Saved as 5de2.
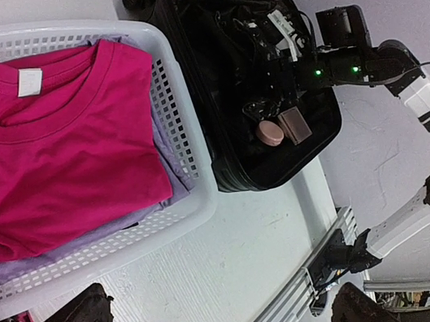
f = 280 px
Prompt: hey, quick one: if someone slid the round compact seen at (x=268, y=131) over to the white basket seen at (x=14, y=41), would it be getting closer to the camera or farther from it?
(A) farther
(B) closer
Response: B

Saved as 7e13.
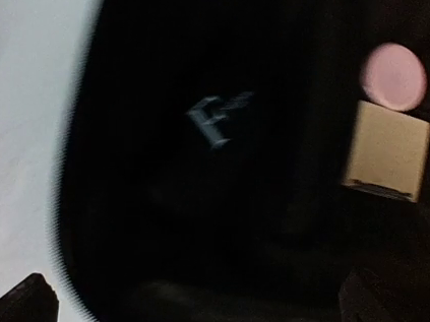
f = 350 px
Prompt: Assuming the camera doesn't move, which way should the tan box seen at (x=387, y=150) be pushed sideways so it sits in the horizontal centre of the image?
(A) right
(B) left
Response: B

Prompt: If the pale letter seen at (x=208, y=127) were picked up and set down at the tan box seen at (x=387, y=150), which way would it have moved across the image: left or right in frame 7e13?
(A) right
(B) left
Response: A

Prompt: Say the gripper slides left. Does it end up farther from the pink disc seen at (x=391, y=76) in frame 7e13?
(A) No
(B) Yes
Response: B

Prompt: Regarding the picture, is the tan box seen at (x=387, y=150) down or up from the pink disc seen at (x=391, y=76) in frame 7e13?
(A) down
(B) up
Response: A

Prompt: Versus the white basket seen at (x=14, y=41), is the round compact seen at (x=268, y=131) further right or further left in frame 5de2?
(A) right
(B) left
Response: A

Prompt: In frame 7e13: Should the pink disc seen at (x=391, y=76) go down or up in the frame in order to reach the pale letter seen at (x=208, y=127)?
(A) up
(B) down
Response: B

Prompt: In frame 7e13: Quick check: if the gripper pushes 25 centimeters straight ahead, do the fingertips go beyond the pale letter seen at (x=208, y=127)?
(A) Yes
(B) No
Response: A

